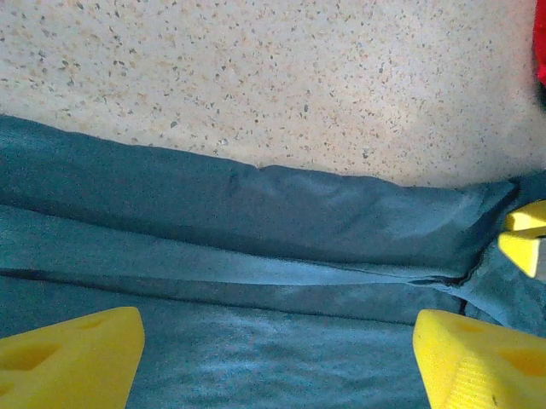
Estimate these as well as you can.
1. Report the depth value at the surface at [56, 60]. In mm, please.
164 mm
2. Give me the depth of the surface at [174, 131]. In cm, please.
19.3 cm
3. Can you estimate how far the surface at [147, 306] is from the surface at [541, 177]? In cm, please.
40.3 cm
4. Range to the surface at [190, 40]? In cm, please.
19.6 cm
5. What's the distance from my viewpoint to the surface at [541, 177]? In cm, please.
35.1 cm
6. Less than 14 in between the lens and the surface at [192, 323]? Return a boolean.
true
